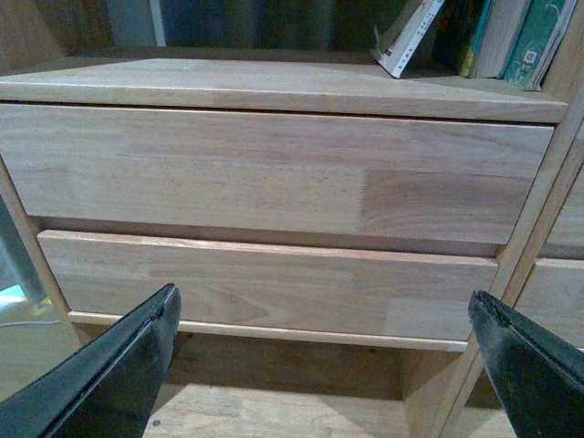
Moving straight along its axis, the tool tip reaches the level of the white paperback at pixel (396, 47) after 15.3 inches.
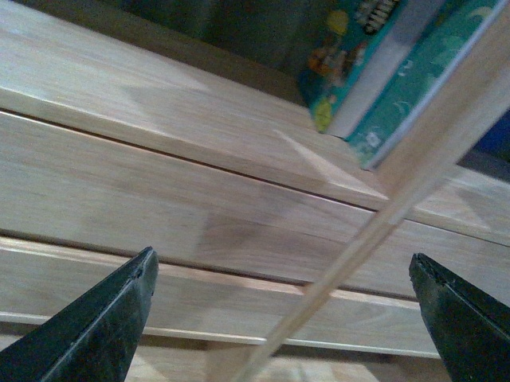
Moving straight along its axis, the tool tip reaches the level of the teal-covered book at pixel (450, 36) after 9.6 inches.
